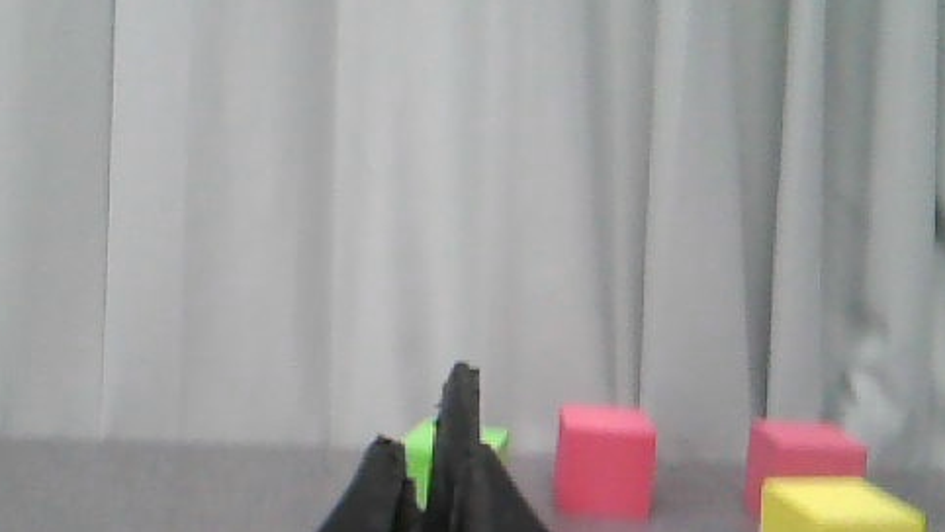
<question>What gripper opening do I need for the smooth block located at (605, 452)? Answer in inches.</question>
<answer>2.6 inches</answer>
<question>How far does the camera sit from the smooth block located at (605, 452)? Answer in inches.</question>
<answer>Roughly 25.9 inches from the viewpoint.</answer>
